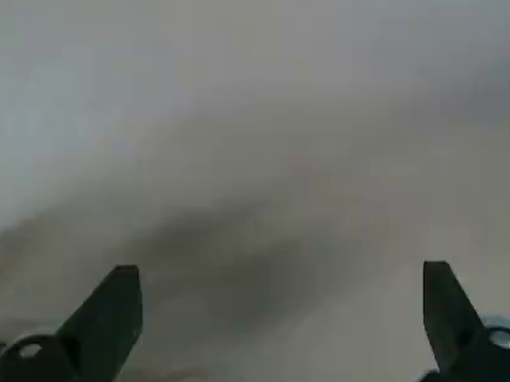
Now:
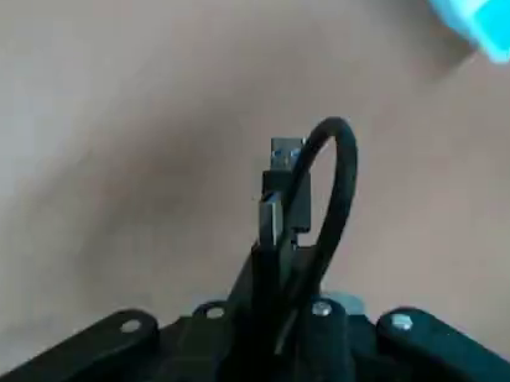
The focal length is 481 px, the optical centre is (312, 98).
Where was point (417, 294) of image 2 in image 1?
out of view
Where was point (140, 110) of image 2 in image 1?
[196, 74]
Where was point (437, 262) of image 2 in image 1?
out of view
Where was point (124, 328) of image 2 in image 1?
on the gripper
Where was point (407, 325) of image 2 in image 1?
on the gripper
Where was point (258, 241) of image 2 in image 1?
on the gripper
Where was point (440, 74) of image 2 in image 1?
out of view
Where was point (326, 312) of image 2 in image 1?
on the gripper
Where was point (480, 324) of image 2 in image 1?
out of view
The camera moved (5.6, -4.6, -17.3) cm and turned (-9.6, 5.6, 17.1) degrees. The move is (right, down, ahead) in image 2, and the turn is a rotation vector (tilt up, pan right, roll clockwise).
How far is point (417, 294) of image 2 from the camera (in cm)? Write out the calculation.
Same point in image 1: out of view, so can't triangulate
Depth ≈ 53.2 cm
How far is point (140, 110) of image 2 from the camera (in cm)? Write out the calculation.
Same point in image 1: (196, 74)
Lens distortion: small
Without the rotation = (196, 74) rotated by (9.6, -5.6, -17.1) degrees = (129, 35)
Shift in y = 35 − 110 = -75 px
Pixels from centre = 35 − 98 = -63 px
Depth = (focal length × move down − pixels from centre × move ahead) / shift = (481 × (-4.6) − (-63) × (-17.3)) / (-75) = (-2212.6 − 1089.9) / (-75) = -3302.5 / (-75) = 44.0 cm
